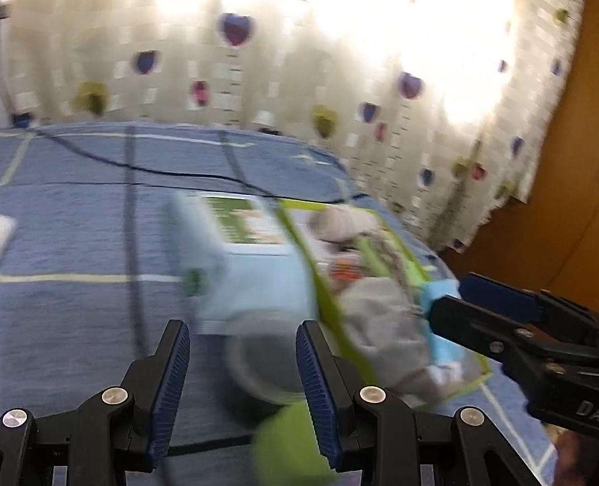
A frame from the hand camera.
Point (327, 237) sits 42cm from the camera.
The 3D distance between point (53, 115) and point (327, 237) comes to 50cm.
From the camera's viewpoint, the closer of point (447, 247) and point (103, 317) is point (103, 317).
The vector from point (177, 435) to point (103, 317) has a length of 11cm.
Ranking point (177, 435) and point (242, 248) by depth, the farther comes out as point (242, 248).
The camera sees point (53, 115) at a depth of 45cm.
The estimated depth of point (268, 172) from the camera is 54cm.
